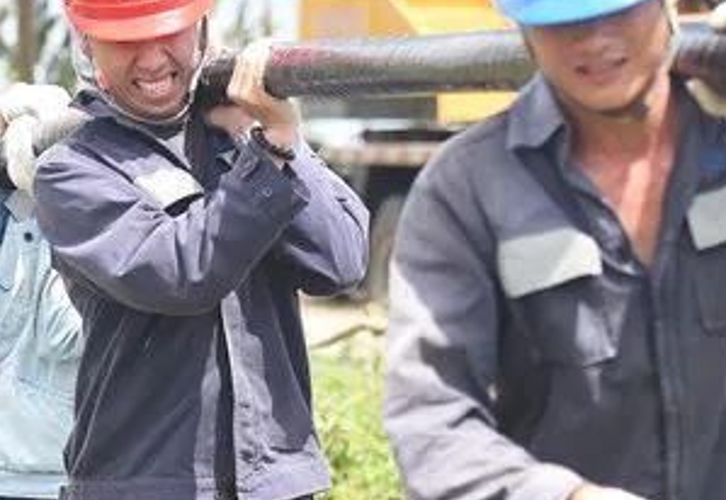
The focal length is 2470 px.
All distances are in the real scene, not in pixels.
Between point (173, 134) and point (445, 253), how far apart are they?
1.36m

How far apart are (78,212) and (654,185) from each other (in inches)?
55.2

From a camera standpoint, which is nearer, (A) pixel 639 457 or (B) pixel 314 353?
(A) pixel 639 457

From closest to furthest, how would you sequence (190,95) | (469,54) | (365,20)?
(469,54) < (190,95) < (365,20)

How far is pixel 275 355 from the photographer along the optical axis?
4.57 metres

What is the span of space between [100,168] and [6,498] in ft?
3.92

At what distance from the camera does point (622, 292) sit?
10.8ft

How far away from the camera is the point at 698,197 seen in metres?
3.32

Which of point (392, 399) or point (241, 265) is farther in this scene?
point (241, 265)

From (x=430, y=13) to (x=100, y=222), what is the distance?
1462 cm

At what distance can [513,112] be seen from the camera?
343cm

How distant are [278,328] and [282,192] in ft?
1.30

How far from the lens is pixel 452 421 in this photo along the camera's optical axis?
3.27 meters

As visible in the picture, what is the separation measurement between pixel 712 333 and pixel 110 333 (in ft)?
5.01

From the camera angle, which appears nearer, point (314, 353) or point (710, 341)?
point (710, 341)

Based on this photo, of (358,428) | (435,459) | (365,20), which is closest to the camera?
(435,459)

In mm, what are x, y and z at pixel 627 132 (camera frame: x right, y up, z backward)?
(362, 161, -3392)

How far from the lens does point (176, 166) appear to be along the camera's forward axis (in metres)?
4.55

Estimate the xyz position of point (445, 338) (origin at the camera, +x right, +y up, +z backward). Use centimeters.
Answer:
(11, -12, -330)

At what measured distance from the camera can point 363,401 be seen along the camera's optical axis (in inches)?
336

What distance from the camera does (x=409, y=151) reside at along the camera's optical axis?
1842cm

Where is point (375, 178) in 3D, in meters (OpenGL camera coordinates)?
(0.09, 0.55, -19.11)

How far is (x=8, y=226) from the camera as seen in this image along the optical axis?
549 centimetres
